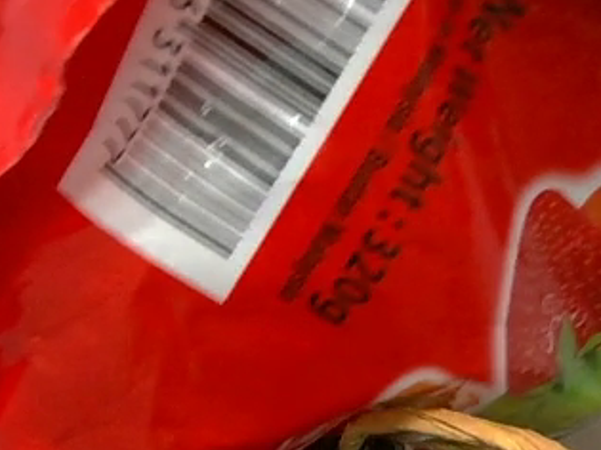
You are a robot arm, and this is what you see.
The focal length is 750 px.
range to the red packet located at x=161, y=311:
3.5 in
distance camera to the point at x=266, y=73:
3.2 in
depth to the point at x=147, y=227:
3.4 in
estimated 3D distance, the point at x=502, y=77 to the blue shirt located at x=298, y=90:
can't see any blue shirt
